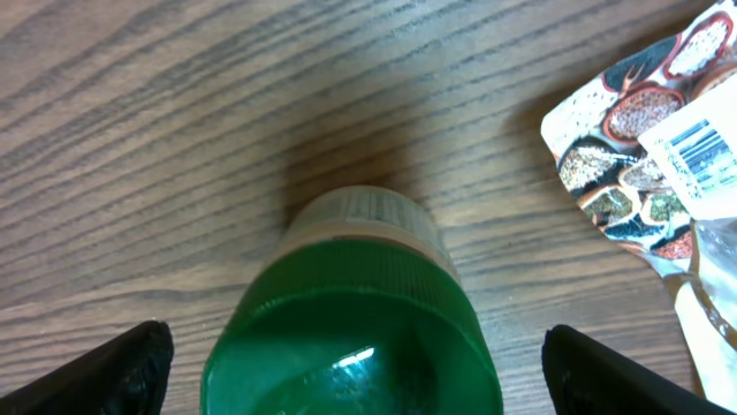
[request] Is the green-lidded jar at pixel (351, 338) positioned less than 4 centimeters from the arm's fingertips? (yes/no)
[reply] yes
